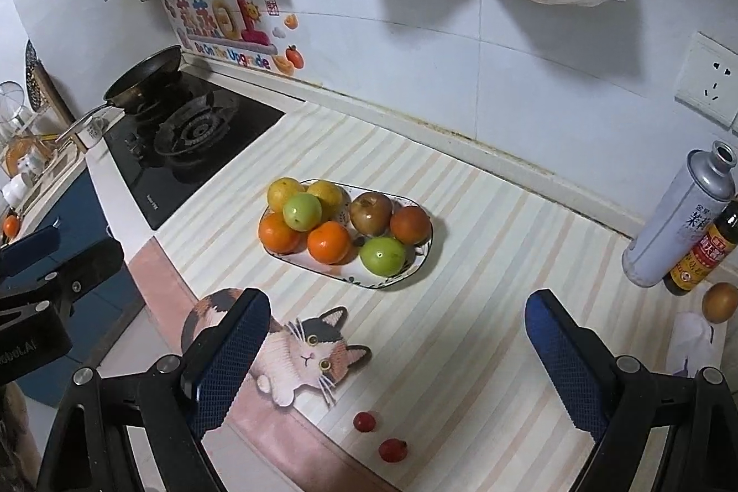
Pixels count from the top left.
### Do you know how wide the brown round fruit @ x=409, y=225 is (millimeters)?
52 millimeters, roughly.

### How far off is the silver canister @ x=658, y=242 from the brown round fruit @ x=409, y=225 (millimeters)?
Straight line: 337 millimeters.

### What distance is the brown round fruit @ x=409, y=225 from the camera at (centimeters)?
It's about 44.8 centimeters away.

